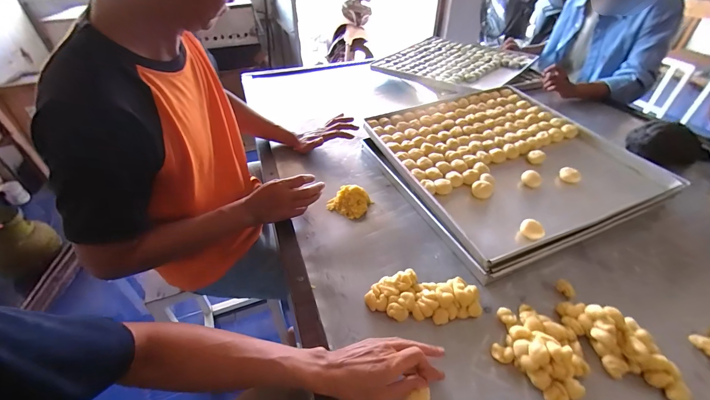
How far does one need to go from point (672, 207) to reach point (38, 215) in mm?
2921

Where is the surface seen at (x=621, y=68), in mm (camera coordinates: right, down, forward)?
(936, -462, 1108)

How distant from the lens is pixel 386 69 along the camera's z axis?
4.319 ft

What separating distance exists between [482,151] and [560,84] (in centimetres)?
62.0

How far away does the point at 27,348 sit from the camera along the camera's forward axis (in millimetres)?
240

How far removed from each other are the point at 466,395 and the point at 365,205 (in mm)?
386

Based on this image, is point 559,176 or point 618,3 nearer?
point 559,176

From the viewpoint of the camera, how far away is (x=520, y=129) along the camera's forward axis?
32.22 inches

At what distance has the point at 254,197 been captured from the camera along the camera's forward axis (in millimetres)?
622

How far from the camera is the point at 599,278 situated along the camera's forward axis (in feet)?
1.80

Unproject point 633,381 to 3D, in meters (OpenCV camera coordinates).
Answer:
(0.370, 0.241, 0.416)

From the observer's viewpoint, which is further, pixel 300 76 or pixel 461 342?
pixel 300 76

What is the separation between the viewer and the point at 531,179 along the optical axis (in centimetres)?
68.1

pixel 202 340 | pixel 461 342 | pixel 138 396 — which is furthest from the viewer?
pixel 138 396

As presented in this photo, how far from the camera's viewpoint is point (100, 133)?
1.477ft

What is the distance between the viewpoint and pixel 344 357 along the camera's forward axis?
391 millimetres

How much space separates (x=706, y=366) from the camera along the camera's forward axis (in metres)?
0.43

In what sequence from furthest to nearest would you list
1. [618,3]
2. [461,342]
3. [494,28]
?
[494,28], [618,3], [461,342]

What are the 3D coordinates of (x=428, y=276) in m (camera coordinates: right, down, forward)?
(0.132, 0.138, 0.562)

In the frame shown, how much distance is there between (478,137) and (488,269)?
40.3 centimetres

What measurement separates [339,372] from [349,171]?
52.3 centimetres

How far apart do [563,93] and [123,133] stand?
51.22 inches
